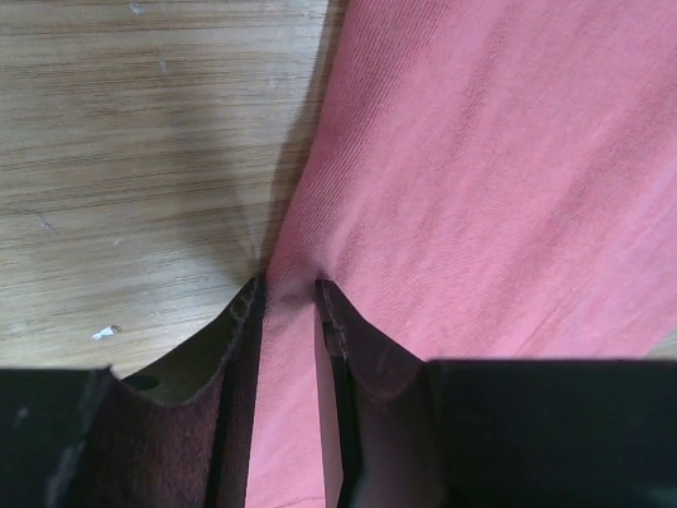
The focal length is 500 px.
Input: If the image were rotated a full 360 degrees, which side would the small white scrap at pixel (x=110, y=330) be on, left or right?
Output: Left
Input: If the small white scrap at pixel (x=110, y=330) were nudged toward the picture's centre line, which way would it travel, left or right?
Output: Right
